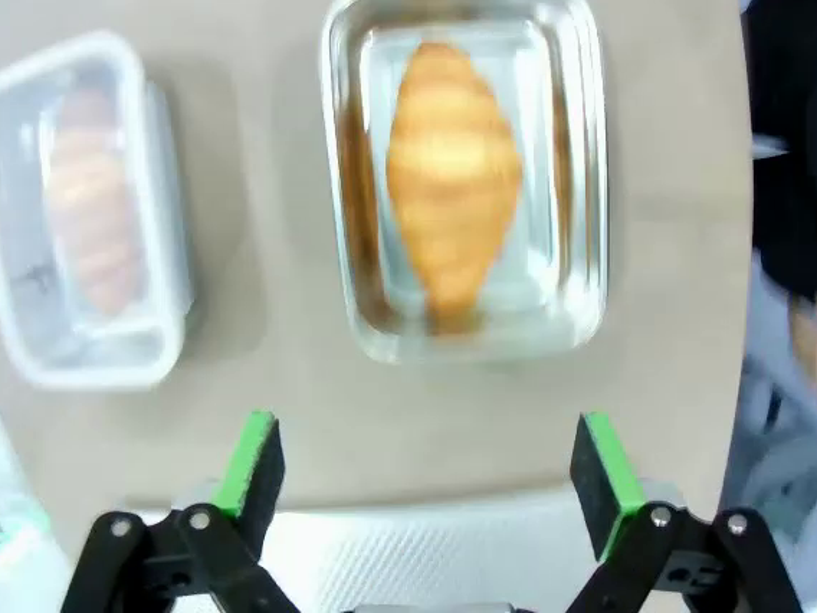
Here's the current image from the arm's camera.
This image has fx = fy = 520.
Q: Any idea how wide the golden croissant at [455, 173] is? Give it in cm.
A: Approx. 6.6 centimetres
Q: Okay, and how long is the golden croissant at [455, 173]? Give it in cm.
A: Approx. 13.8 centimetres
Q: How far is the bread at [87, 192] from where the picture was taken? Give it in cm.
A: Approx. 24.2 centimetres
